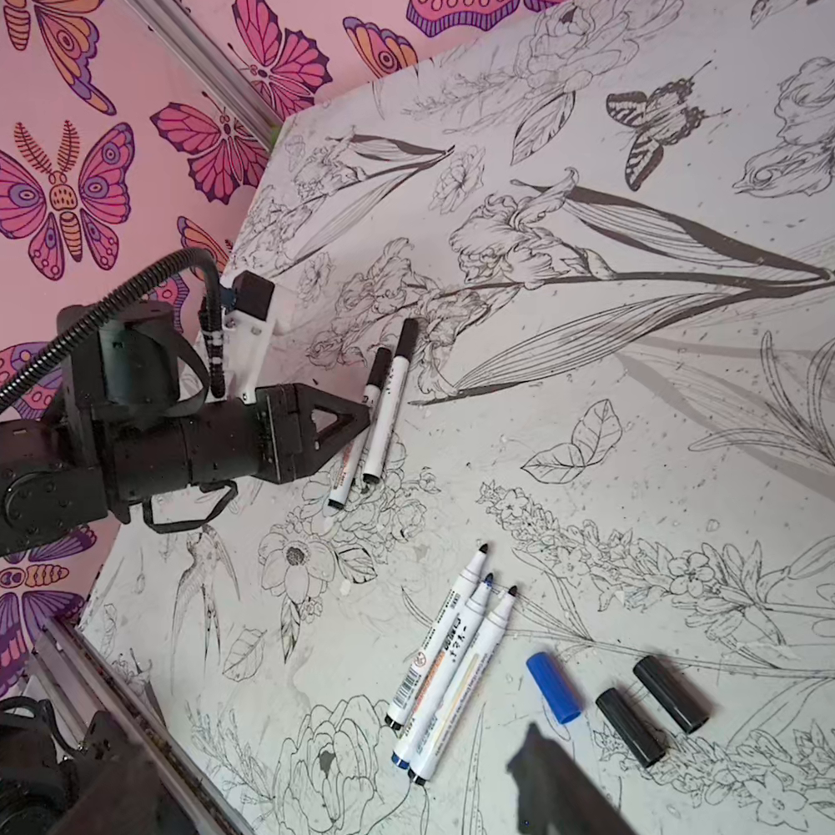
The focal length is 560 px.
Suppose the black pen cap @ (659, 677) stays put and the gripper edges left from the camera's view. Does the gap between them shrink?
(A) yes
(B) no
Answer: B
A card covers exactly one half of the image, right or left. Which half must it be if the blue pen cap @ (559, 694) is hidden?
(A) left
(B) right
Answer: B
